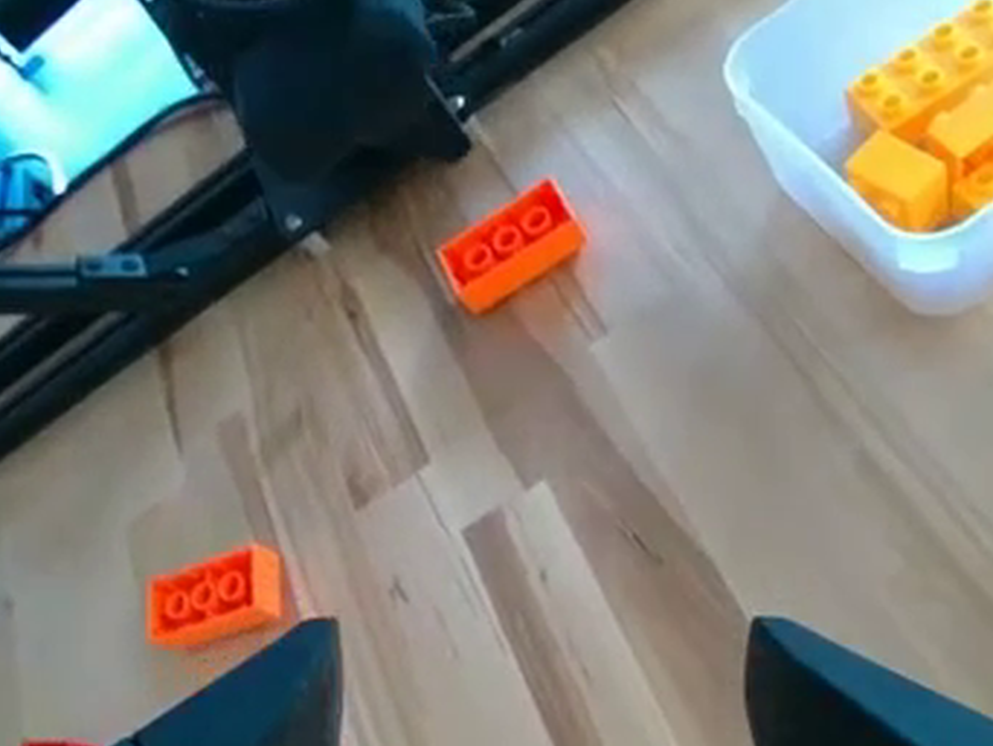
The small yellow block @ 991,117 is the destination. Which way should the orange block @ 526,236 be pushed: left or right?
right
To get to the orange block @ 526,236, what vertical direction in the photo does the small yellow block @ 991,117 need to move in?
down
